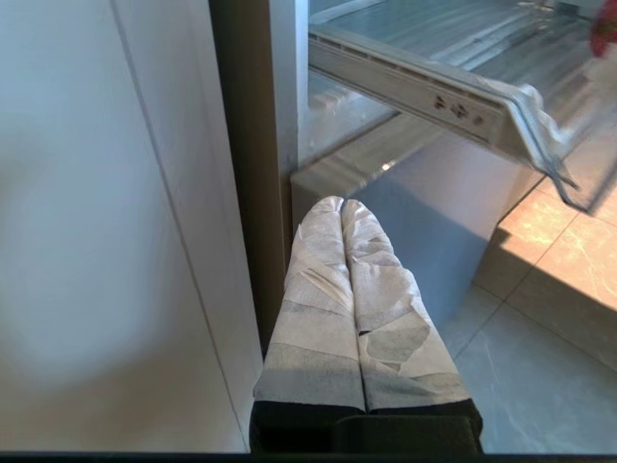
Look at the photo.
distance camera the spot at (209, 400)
~57 cm.
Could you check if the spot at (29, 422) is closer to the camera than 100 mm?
No.
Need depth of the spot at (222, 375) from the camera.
~57 cm.
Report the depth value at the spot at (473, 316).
~122 cm.
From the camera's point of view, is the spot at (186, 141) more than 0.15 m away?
Yes.
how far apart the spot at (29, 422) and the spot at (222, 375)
~25 cm.
